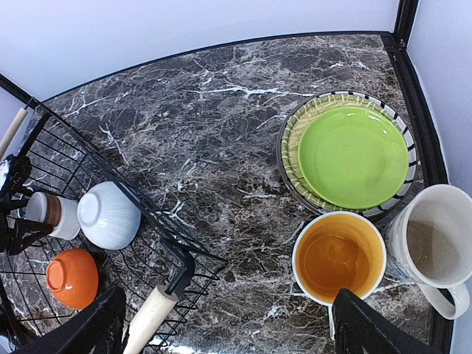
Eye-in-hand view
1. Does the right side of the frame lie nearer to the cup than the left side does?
yes
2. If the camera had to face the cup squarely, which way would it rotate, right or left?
right
